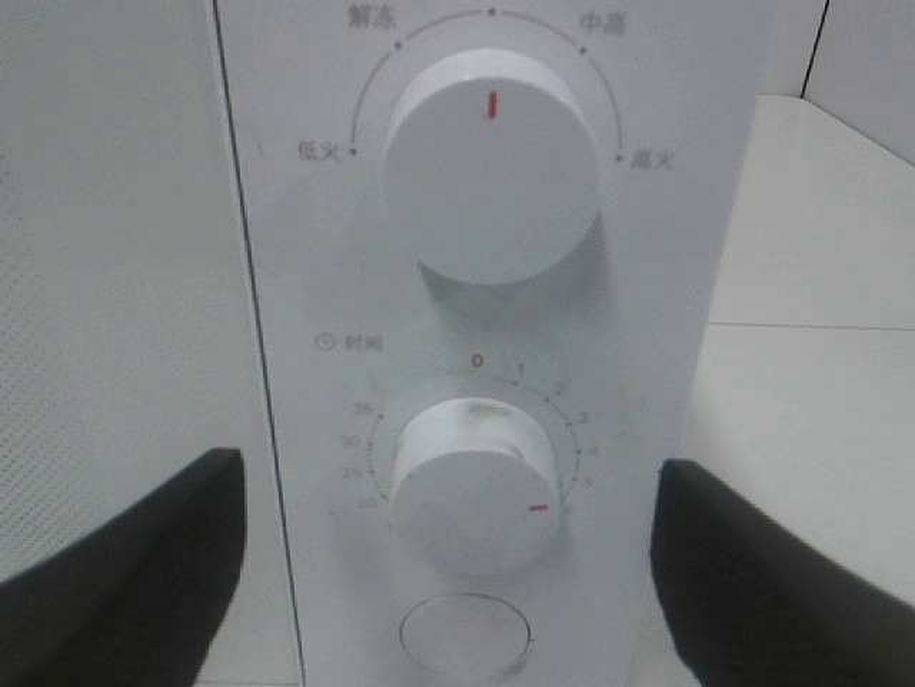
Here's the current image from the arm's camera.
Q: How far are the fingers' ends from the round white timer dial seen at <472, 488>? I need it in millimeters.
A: 29 millimeters
